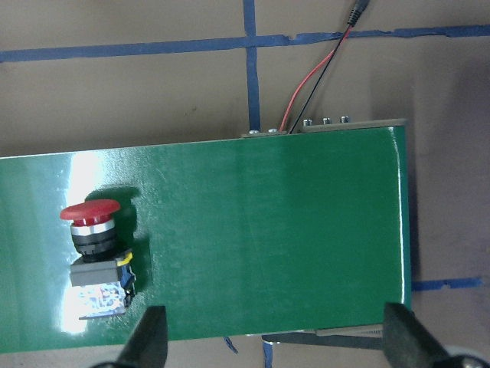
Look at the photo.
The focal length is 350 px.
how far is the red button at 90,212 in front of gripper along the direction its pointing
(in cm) 8.7 cm.
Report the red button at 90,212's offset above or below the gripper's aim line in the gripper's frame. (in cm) Up: 3.1 cm.
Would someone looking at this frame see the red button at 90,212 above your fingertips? Yes.
